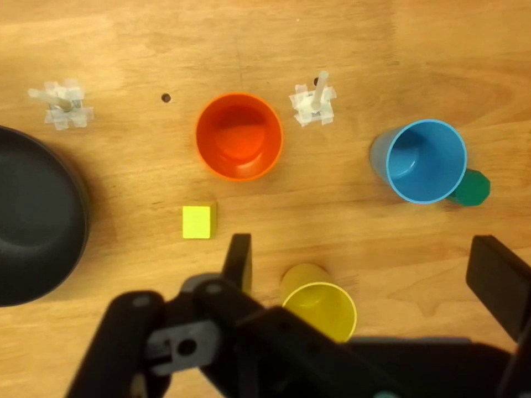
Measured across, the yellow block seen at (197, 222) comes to 3.6 centimeters.
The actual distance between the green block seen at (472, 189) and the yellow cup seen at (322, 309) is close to 21.0 centimeters.
